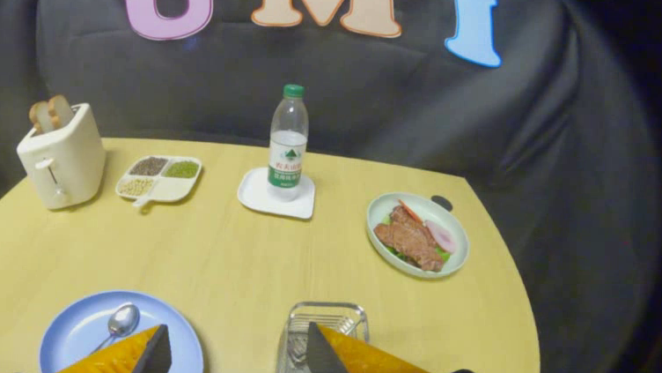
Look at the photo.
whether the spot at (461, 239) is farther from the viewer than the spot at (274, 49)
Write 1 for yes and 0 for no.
0

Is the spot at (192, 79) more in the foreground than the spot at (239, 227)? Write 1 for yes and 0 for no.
0

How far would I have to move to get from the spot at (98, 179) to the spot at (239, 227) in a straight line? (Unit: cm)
Roughly 31.8 cm.

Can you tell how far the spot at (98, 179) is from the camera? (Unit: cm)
Roughly 42.9 cm.

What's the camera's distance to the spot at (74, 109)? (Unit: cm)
Roughly 42.7 cm.

